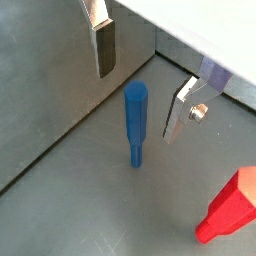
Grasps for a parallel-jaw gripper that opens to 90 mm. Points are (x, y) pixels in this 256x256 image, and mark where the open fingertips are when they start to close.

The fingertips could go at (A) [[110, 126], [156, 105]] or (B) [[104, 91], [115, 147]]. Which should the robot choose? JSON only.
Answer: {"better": "A", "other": "slips"}

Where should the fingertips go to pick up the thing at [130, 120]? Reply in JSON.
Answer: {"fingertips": [[115, 119], [156, 119]]}

